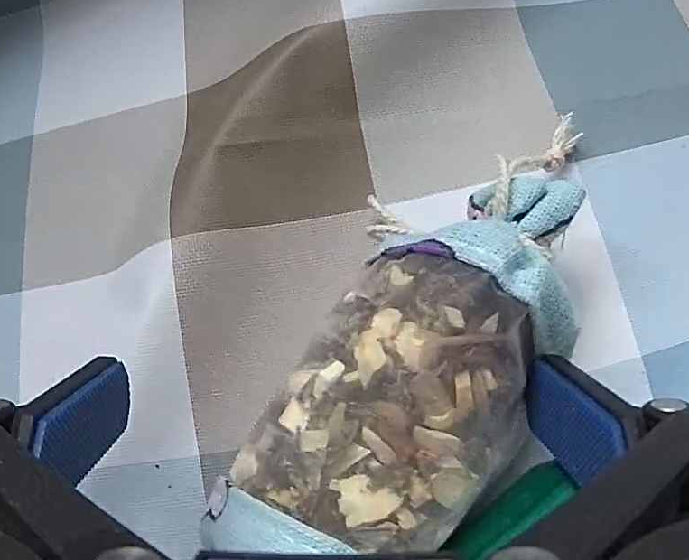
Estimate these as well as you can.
Input: Is the herb sachet at (x=405, y=416) in excess of 20 cm from the lens? (Y/N)
Output: N
Input: From the camera's point of view, is the spot at (x=465, y=371) or the spot at (x=536, y=50) farther away?
Output: spot at (x=536, y=50)
Input: Locate the checked cloth with one point.
Output: (x=53, y=73)
